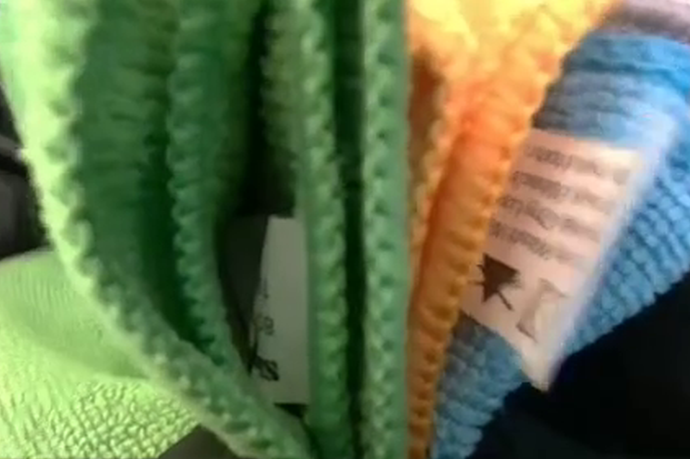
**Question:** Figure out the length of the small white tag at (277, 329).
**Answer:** 2.6 centimetres

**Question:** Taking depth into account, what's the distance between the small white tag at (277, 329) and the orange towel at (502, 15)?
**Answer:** 5.4 centimetres

